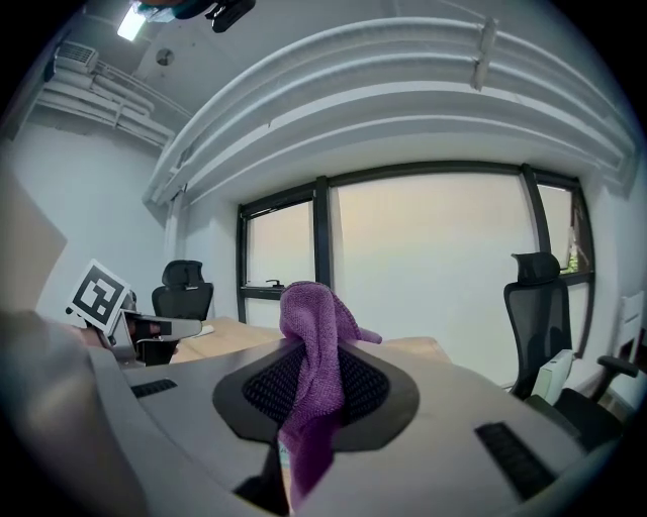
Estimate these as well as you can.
### So how far away from us is the spot at pixel (x=378, y=153) in this picture?
31.8 inches.

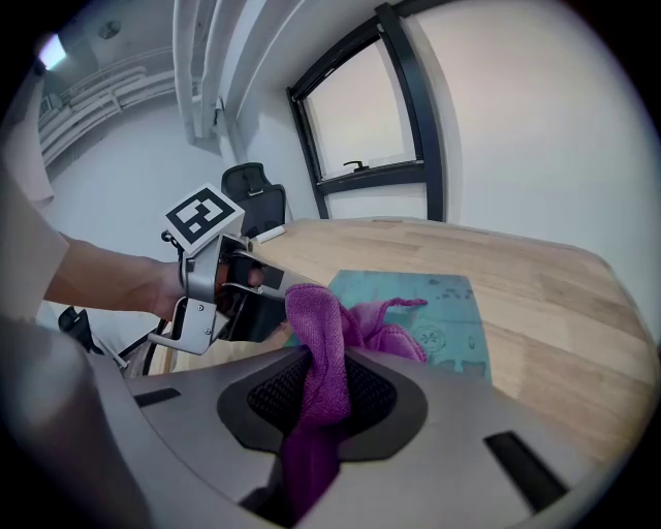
### So how far away from us is the spot at pixel (x=195, y=294) in this picture?
4.0 inches.

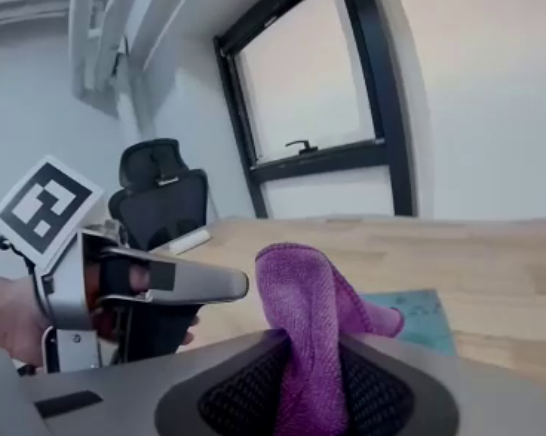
### So how far away from us is the spot at pixel (x=349, y=103) in this picture?
32.7 inches.

